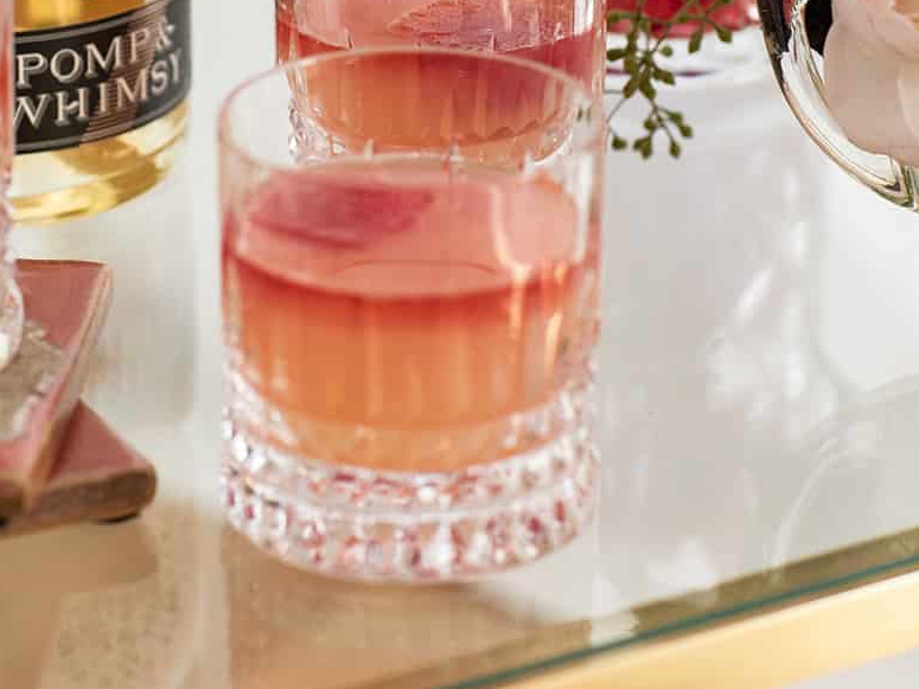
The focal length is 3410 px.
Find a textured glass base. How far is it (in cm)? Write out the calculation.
Location: (415, 503)
Edge pixels: (230, 516), (594, 493)
Size in the image = √((594 - 230)² + (516 - 493)²) = 365 px
True size ≈ 7.4 cm
Depth = focal length × true size / size in the image = 3410 × 7.4 / 365 = 69.1 cm
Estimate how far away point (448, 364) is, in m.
0.674
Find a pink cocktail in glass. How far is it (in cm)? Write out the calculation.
Location: (407, 318)
Edge pixels: (402, 49), (412, 573)
Size in the image = √((412 - 402)² + (573 - 49)²) = 524 px
True size ≈ 10.6 cm
Depth = focal length × true size / size in the image = 3410 × 10.6 / 524 = 69.0 cm
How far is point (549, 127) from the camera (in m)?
0.741
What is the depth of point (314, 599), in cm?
70.0
